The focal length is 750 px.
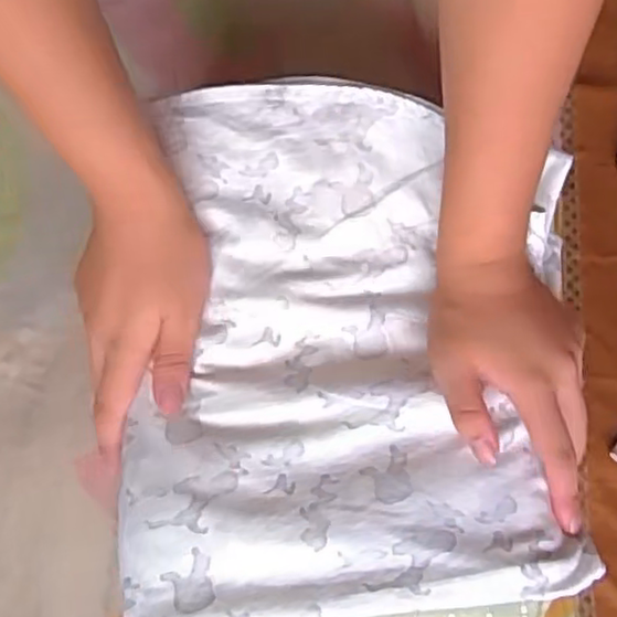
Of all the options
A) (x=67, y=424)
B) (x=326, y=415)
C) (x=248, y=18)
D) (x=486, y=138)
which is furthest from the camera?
(x=248, y=18)

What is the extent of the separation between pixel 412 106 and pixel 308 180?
0.074 meters

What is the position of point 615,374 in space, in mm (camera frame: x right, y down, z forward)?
(217, 47, 512)

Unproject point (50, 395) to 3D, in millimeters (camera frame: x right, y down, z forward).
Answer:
(-182, 63, 543)

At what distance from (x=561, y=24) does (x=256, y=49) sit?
30.7 centimetres

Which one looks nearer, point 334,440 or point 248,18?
point 334,440

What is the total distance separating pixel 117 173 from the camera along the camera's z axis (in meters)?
0.405

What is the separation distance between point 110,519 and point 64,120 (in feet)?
0.875

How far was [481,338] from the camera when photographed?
40.1 centimetres

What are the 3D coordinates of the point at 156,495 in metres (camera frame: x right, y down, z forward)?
(-0.081, 0.100, 0.404)

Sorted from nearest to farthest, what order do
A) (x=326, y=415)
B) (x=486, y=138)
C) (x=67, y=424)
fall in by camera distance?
(x=486, y=138), (x=326, y=415), (x=67, y=424)

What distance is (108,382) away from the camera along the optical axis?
1.417ft

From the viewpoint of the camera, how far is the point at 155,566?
393mm

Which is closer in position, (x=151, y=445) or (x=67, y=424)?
(x=151, y=445)

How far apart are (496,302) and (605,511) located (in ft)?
0.613

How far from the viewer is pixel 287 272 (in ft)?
1.444

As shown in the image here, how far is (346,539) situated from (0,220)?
0.369m

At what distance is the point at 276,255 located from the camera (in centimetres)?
44.1

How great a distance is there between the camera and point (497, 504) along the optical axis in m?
0.396

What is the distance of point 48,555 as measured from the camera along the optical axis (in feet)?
1.668

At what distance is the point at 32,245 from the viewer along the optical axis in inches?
22.78

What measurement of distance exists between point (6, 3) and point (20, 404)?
279 mm
